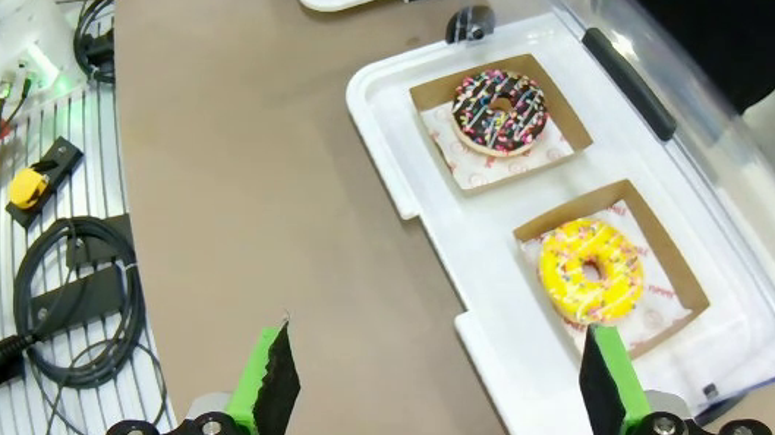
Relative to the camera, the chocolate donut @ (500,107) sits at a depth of 506 millimetres.
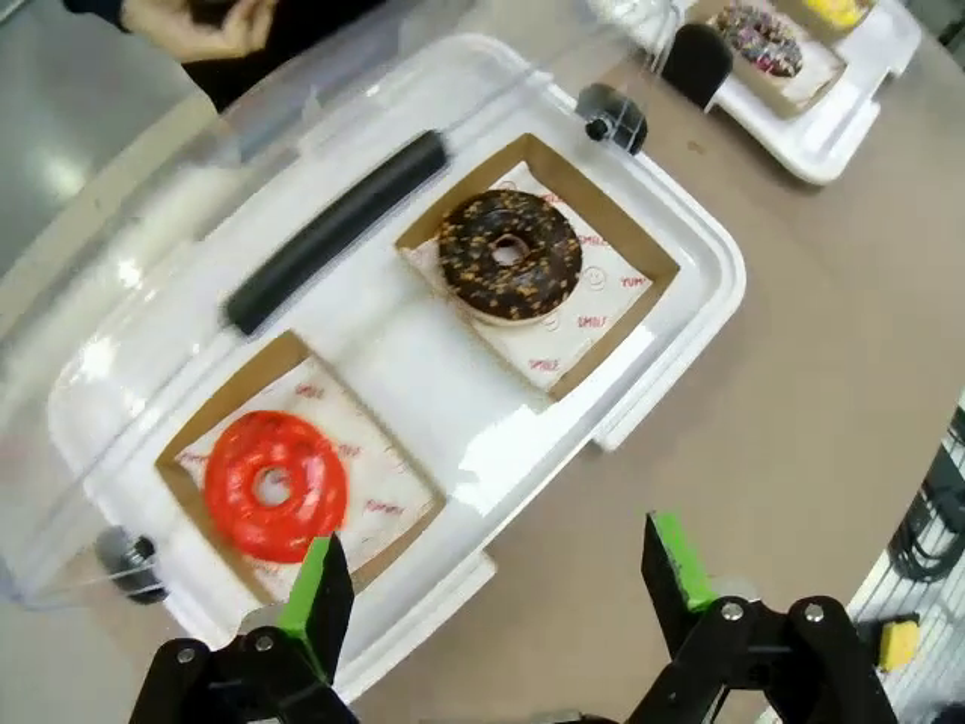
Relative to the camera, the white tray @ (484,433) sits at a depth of 344 millimetres.
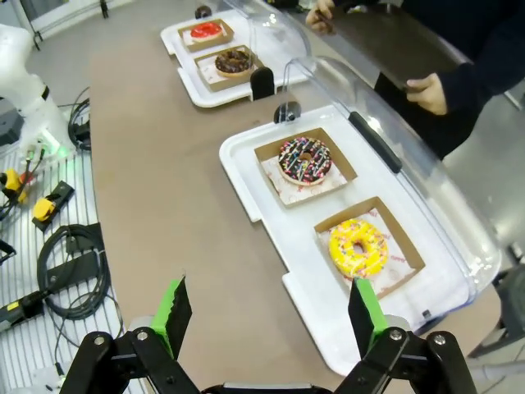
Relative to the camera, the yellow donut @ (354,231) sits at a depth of 433 millimetres.
